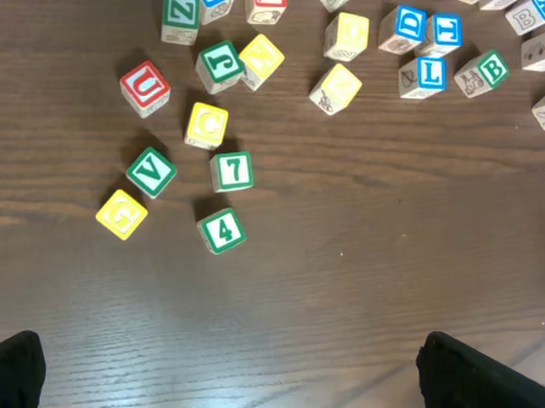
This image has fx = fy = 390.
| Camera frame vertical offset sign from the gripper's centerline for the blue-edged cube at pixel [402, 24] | up |
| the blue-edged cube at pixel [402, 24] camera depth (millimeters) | 364 |
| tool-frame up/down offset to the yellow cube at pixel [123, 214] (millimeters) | down 62 |
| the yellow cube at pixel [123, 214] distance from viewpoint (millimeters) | 309 |
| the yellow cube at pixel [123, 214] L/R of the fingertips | left |
